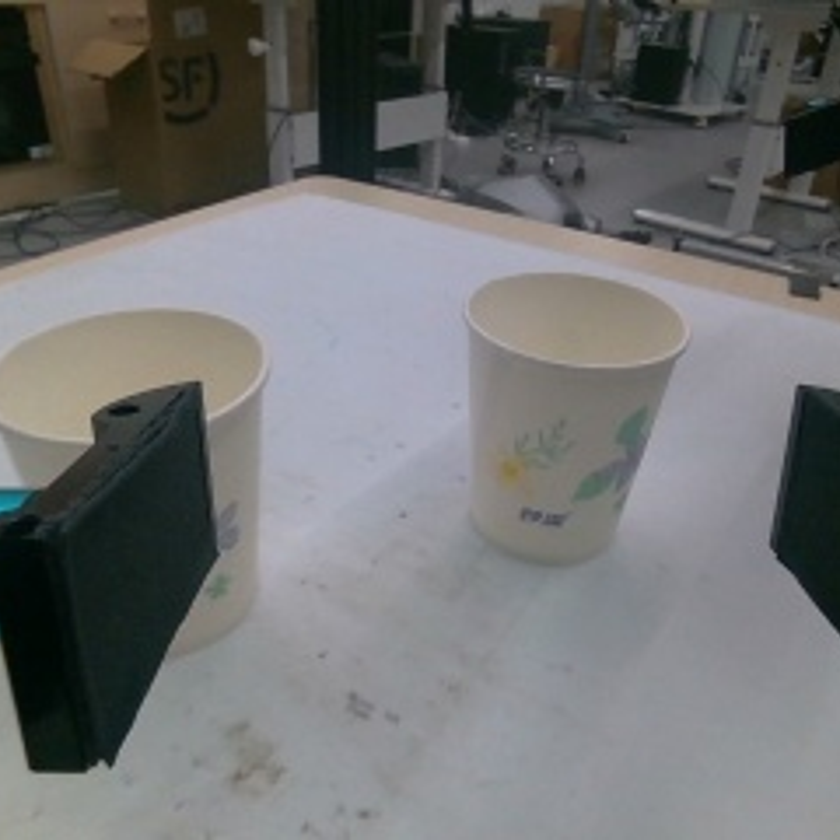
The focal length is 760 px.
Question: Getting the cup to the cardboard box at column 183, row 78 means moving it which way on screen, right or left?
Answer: left

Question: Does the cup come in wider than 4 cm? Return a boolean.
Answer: true

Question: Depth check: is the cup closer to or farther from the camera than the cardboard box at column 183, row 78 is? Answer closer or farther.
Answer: closer

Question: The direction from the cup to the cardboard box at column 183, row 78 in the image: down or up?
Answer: up

